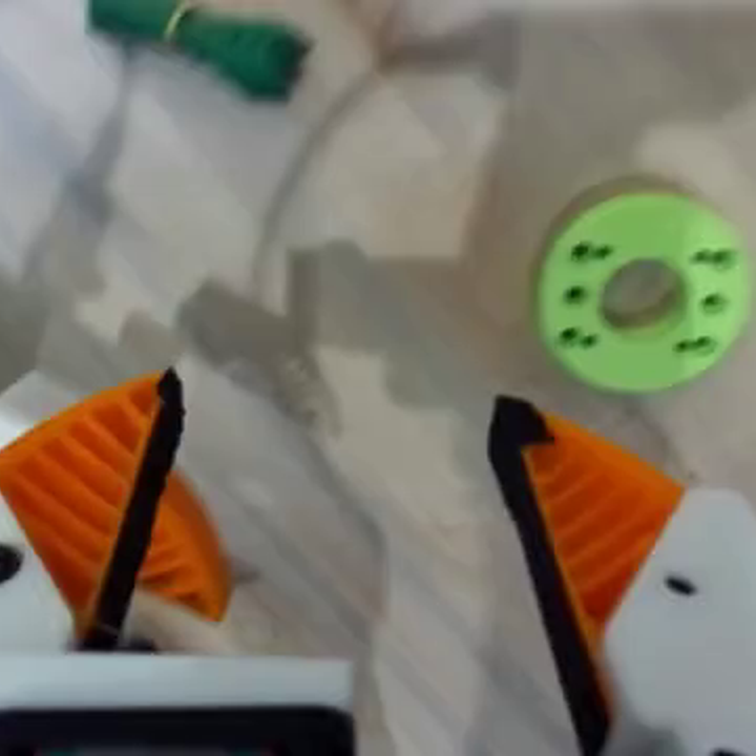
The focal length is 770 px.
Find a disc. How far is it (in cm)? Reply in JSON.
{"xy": [641, 288], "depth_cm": 35.0}
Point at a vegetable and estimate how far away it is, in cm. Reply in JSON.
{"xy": [202, 34], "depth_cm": 32.8}
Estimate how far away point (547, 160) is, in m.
0.341
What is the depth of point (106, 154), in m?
0.378
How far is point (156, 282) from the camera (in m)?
0.396
